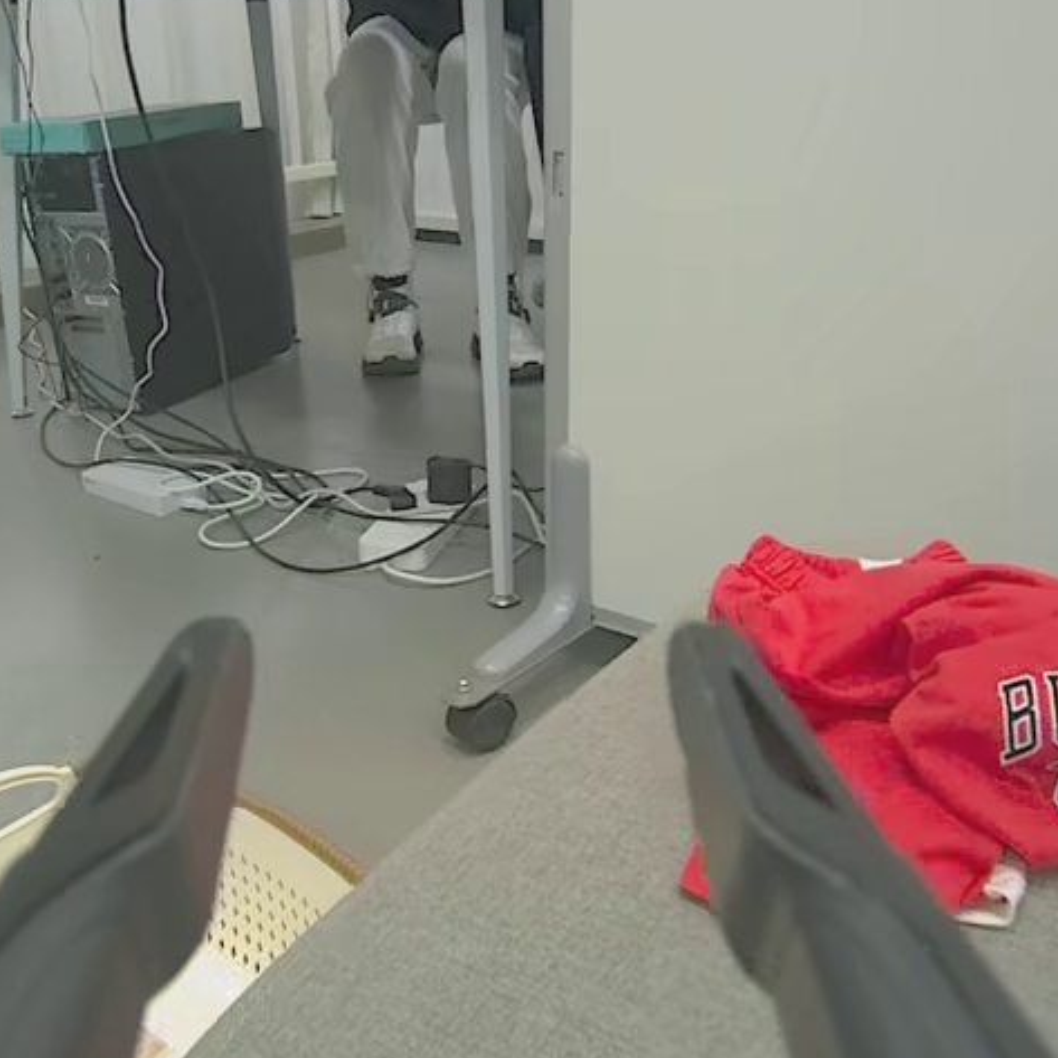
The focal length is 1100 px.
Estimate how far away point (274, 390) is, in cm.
203.6
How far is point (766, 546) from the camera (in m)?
0.447
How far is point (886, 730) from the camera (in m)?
0.350
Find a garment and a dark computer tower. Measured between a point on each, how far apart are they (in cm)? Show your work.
Garment: pixel (1045, 714), depth ≈ 30.9 cm
Dark computer tower: pixel (200, 177), depth ≈ 195.3 cm
Offset across the image ≈ 102.6 cm
Depth offset = 195.3 − 30.9 = 164.4 cm
Total distance = √(offset across the image² + depth offset²) = √(102.6² + 164.4²) = 193.8 cm
